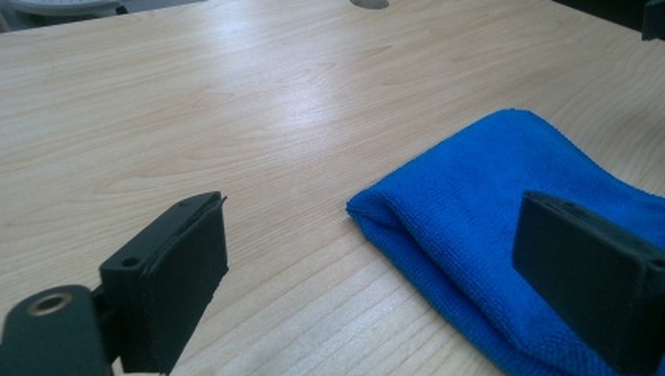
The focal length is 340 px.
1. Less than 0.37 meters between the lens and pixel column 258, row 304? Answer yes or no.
Yes
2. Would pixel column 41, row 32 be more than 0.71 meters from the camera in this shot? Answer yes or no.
No
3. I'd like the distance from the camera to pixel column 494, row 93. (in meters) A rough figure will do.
Somewhere near 0.30 meters.
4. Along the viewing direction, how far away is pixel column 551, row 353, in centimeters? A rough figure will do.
Somewhere near 12 centimeters.
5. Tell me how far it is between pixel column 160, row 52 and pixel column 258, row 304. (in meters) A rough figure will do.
Roughly 0.25 meters in a straight line.
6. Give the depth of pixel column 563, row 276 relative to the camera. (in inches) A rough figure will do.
The depth is 3 inches.
